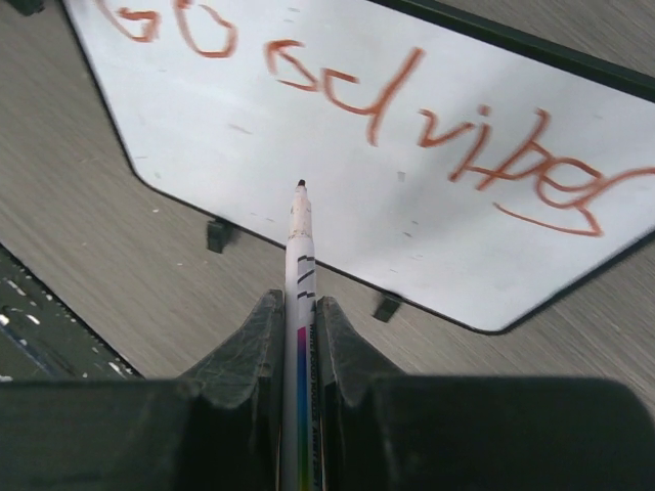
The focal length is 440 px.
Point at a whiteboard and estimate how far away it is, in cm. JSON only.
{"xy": [492, 171], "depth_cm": 20.0}
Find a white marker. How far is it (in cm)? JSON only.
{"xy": [299, 435], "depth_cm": 9.7}
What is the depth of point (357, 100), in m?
0.200
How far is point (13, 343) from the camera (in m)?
0.419
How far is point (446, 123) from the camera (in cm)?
18.9
